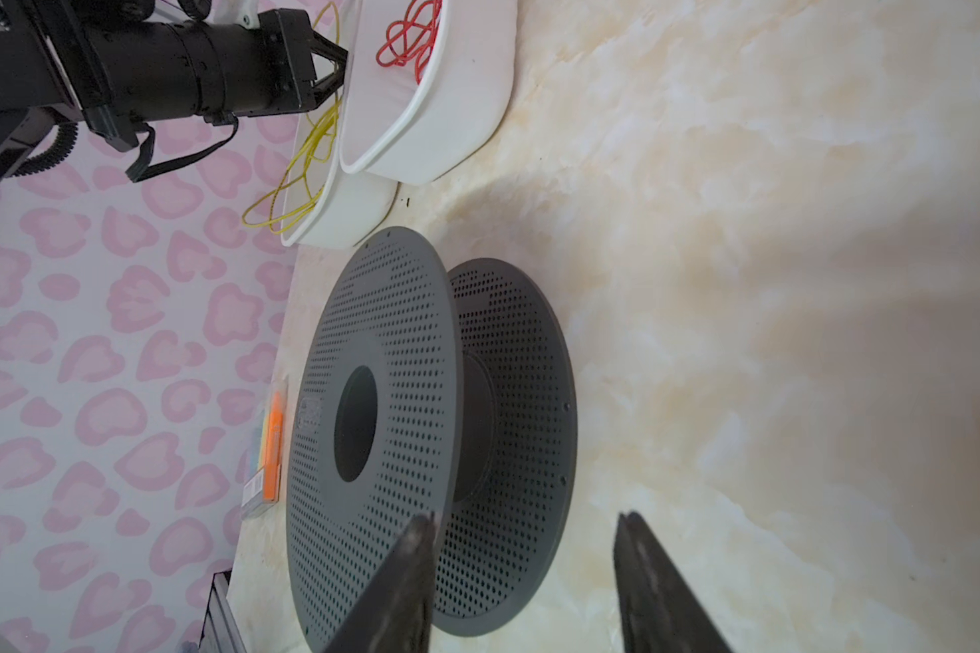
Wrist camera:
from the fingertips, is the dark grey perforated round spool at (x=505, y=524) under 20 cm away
yes

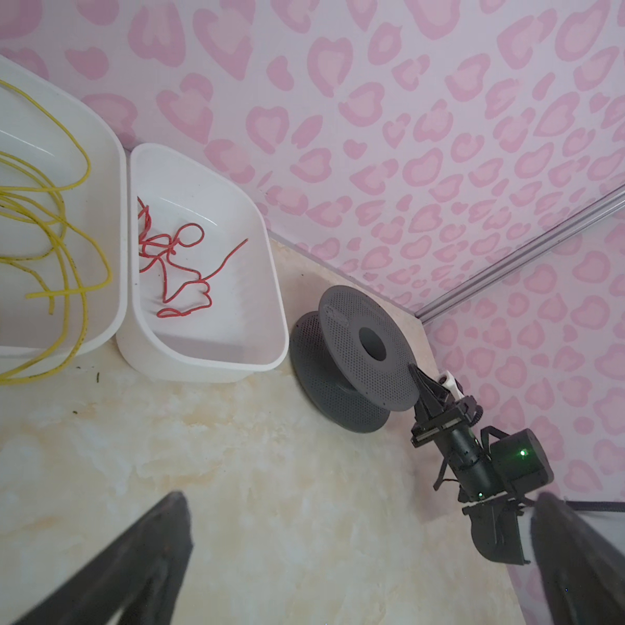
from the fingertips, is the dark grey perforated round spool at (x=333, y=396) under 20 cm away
no

